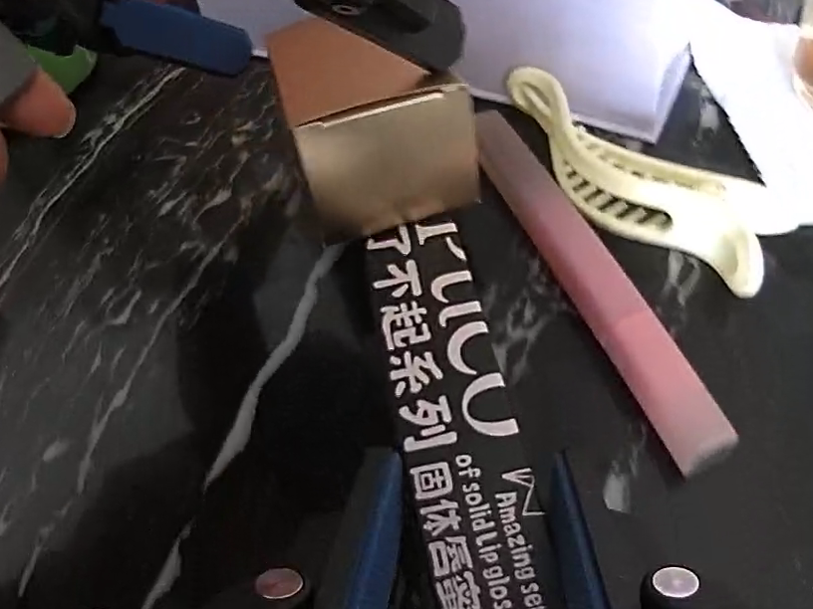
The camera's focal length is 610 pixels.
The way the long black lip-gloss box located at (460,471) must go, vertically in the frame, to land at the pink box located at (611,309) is up.
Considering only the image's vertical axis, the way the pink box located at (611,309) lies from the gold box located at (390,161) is down.
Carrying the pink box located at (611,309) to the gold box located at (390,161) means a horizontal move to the left in the frame.
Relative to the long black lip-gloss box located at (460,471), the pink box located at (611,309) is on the right in the image.
